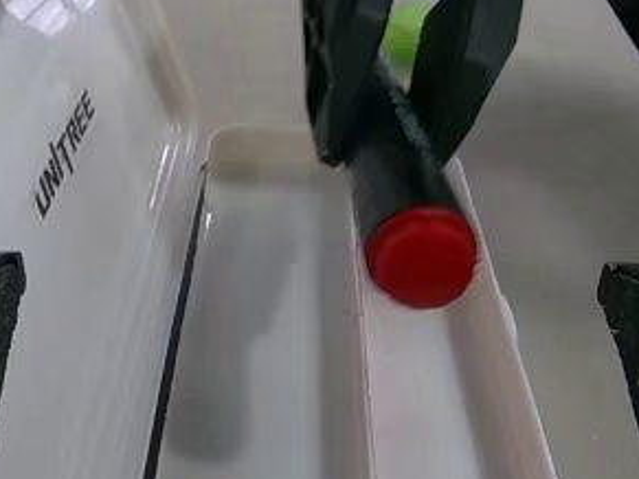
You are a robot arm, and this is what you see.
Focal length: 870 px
the spot at (578, 42) depth from viewpoint (cm) ... 46.4
camera depth of the spot at (288, 436) (cm) ... 20.7
the spot at (308, 442) distance from lens (cm) ... 20.7
further back: the spot at (378, 282) or the spot at (453, 56) ... spot at (453, 56)
the spot at (108, 275) range from camera (cm) ... 21.4
viewer distance to the spot at (457, 99) (cm) ... 18.6
spatial distance the spot at (288, 436) to the spot at (578, 42) (cm) ... 33.1
